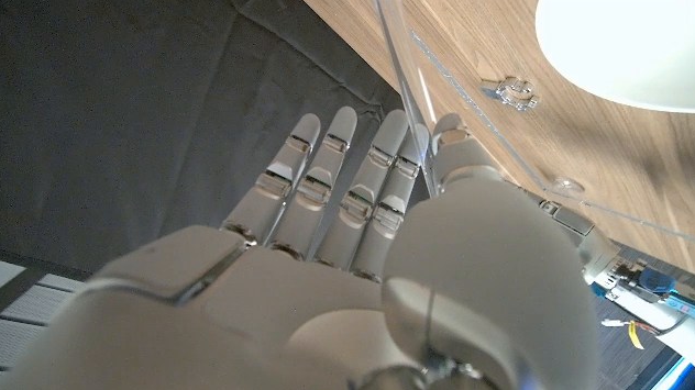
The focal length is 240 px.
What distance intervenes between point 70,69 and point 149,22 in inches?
7.22

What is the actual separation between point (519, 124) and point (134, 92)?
80.8cm

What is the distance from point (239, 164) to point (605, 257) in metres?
0.75

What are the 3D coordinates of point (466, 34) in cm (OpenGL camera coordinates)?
(16.4, 20.3, -33.8)

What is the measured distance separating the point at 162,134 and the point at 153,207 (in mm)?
180

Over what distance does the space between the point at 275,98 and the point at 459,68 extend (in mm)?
434

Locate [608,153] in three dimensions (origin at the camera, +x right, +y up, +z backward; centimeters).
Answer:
(39.3, 5.8, -35.8)

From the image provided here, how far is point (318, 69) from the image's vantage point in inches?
25.18

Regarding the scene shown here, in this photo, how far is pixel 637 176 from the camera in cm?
36.4

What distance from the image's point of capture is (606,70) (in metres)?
0.19

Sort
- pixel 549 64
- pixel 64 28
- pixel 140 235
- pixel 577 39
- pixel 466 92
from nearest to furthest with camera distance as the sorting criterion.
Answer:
pixel 577 39 < pixel 549 64 < pixel 466 92 < pixel 64 28 < pixel 140 235

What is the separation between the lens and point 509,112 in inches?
17.07

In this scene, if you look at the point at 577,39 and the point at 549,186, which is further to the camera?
the point at 549,186

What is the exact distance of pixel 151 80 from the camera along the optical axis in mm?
568

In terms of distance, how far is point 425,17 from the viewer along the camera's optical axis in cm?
36.1

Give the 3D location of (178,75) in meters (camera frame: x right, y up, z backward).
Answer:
(-0.384, 0.251, -0.576)

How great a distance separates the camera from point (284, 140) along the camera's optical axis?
0.68 metres

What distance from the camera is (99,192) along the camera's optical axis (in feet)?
2.01

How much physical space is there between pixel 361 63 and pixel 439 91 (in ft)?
0.76

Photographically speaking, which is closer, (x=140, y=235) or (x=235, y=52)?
(x=235, y=52)

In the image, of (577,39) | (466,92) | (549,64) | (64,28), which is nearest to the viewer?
(577,39)

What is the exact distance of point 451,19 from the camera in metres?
0.33

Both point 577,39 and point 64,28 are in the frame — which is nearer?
point 577,39
